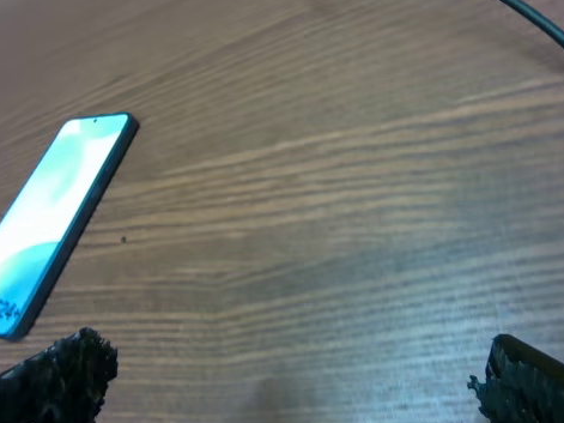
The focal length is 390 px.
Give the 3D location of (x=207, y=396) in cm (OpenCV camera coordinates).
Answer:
(-3.0, 7.6, 16.0)

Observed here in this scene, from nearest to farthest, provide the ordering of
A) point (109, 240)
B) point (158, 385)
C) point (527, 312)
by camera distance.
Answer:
point (527, 312) → point (158, 385) → point (109, 240)

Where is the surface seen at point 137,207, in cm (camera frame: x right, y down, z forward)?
(-8.7, -0.2, 23.7)

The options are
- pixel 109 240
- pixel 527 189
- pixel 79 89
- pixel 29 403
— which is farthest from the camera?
pixel 79 89

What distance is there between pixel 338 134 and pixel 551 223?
0.347ft

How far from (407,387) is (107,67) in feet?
1.156

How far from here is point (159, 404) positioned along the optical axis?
167mm

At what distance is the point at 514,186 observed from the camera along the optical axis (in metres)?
0.152

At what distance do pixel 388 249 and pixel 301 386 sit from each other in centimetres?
6.4

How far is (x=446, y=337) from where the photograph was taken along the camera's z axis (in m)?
0.135

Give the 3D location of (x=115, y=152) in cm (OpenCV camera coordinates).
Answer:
(-11.1, -3.9, 26.4)

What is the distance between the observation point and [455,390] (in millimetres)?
126

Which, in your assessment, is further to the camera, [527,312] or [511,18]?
[511,18]

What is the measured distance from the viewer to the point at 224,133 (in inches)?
9.49

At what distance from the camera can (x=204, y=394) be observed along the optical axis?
161mm

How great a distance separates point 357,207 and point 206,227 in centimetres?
8.1

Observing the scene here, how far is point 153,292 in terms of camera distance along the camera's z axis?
199 millimetres

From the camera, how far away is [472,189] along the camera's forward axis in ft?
0.521

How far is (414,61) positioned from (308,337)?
156 millimetres

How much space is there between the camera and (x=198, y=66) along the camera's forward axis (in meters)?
0.292

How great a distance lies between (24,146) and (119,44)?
12.4cm

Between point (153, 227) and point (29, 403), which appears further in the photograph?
point (153, 227)

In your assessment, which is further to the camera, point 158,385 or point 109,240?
point 109,240
